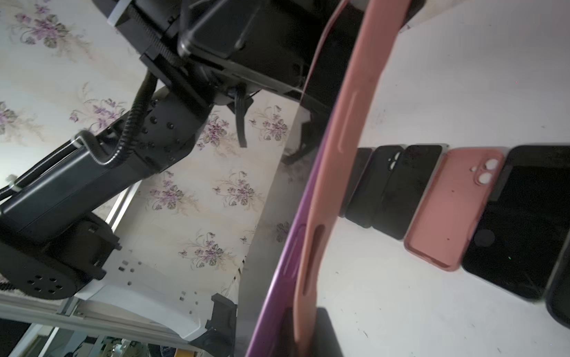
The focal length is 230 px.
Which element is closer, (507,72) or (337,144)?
(337,144)

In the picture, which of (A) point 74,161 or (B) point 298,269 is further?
(A) point 74,161

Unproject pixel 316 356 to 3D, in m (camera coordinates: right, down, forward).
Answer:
(0.010, 0.051, 0.068)

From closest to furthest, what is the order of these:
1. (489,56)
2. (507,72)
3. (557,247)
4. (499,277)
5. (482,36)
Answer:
(557,247)
(499,277)
(507,72)
(489,56)
(482,36)

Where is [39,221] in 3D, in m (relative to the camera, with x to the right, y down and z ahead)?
(-0.266, 0.045, 0.275)

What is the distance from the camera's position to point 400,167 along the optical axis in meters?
0.380

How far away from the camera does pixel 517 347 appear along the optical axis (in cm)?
18.3

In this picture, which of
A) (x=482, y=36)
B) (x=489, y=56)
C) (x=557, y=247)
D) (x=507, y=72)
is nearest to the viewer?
(x=557, y=247)

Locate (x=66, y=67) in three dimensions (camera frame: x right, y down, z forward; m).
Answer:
(-0.518, -0.245, 0.608)

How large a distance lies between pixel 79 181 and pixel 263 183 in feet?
1.861

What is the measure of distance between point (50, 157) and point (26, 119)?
50.4cm

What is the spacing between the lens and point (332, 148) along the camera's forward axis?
6.9cm

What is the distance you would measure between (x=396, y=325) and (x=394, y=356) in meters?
0.032

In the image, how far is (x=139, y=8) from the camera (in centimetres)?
19.1

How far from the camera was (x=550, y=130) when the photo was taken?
233mm

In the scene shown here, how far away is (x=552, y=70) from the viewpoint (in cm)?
25.6

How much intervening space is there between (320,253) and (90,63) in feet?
2.575

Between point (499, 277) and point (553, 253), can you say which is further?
point (499, 277)

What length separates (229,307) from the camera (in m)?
0.478

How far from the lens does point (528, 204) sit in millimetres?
216

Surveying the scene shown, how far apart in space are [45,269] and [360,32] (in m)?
0.401

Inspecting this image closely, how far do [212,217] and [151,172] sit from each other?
0.536 meters

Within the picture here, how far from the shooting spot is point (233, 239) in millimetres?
792
